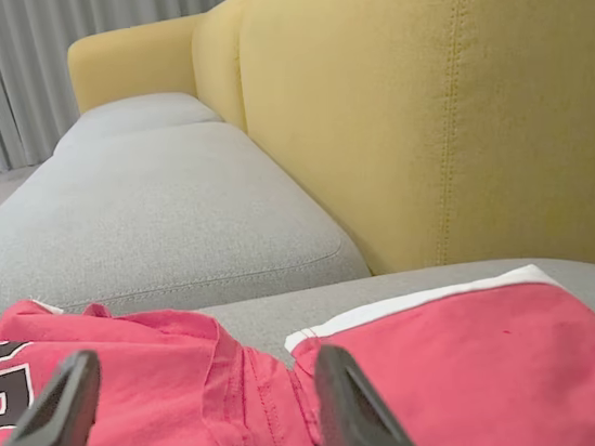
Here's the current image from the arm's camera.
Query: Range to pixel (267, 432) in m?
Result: 0.233
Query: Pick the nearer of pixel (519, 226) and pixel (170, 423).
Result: pixel (170, 423)
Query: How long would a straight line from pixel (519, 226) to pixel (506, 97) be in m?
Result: 0.128
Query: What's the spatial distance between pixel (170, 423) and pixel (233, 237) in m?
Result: 0.379
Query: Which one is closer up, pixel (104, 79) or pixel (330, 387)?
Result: pixel (330, 387)
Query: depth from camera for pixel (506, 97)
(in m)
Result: 0.548
